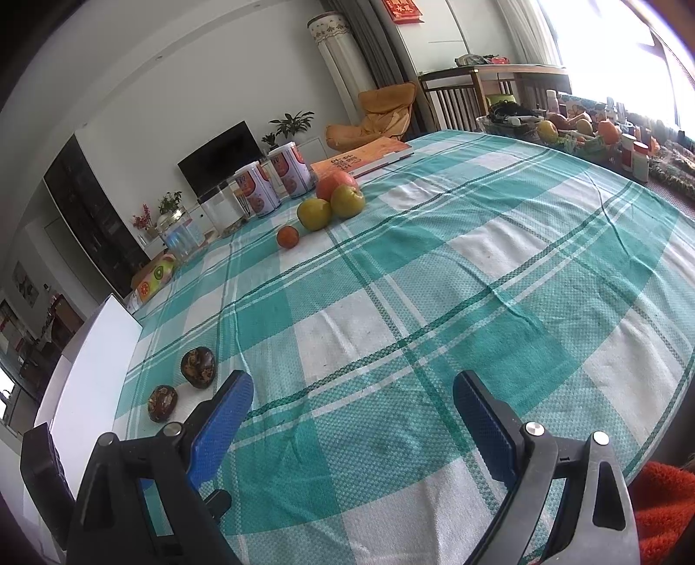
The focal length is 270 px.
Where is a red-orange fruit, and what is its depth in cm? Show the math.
Pixel: (335, 184)
Edges: (315, 193), (354, 177)
Apparent size = sqrt((354 - 315)^2 + (193 - 177)^2) = 42 px
Actual size ≈ 6.4 cm
Distance = focal length * actual size / apparent size = 270 * 6.4 / 42 = 41.1 cm
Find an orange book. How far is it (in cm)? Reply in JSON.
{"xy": [365, 159], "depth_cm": 50.3}
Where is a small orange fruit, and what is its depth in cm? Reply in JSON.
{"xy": [288, 237], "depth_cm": 36.2}
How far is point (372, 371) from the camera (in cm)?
18.3
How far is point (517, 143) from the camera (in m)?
0.385
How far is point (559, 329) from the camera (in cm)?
14.3
